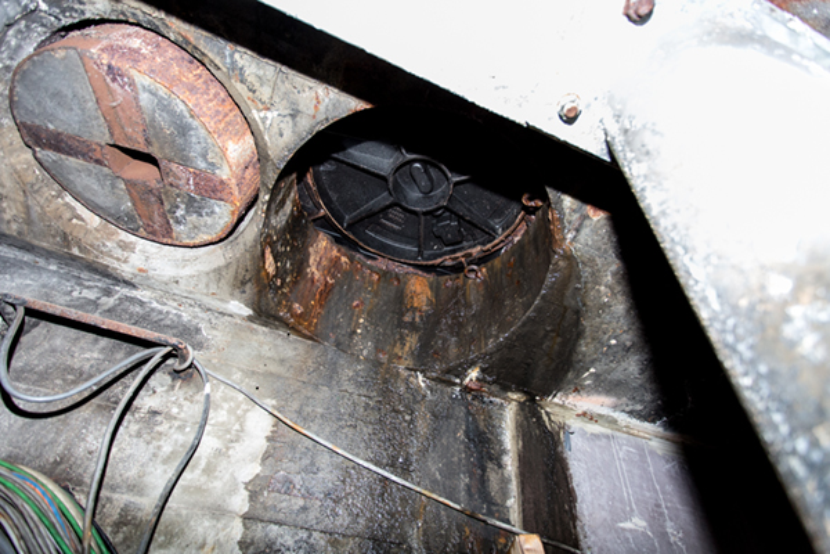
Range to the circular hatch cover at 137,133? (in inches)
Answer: 44 in.
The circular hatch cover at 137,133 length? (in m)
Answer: 0.60 m.
